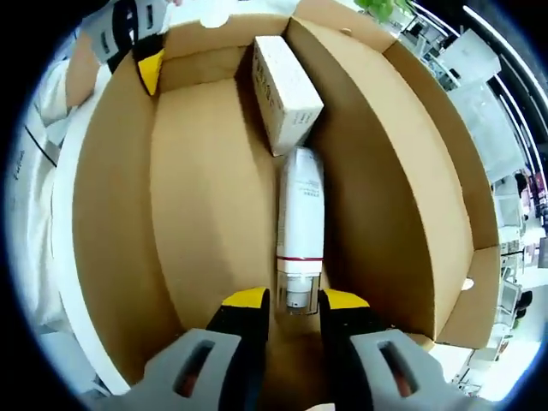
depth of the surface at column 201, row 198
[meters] about 0.133 meters
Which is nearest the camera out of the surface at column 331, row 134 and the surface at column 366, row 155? the surface at column 366, row 155
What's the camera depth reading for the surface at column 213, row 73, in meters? about 0.149 meters
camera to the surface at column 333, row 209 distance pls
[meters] about 0.135 meters
